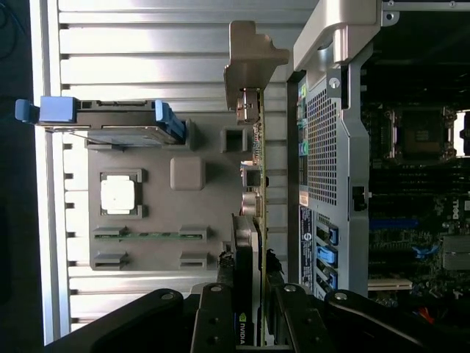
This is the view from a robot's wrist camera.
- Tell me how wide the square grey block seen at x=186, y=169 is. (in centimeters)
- 2.9 cm
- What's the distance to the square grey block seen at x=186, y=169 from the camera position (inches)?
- 9.7 in
